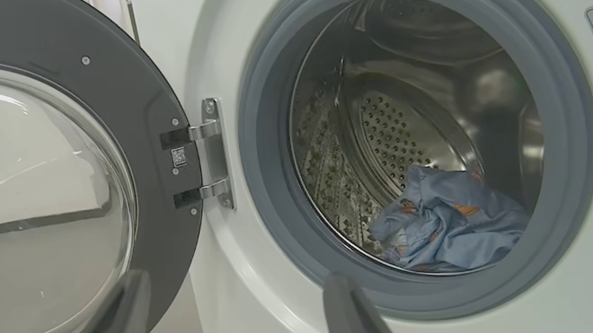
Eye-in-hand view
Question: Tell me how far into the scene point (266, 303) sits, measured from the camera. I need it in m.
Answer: Close to 0.556 metres.

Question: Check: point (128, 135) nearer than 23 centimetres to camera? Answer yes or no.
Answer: No.

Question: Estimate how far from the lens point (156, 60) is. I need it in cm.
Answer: Roughly 53.8 centimetres from the viewpoint.

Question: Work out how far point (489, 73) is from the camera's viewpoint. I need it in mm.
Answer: 697 millimetres.

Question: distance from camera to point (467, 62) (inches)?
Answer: 27.9 inches, roughly.

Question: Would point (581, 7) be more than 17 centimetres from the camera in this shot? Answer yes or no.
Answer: Yes.

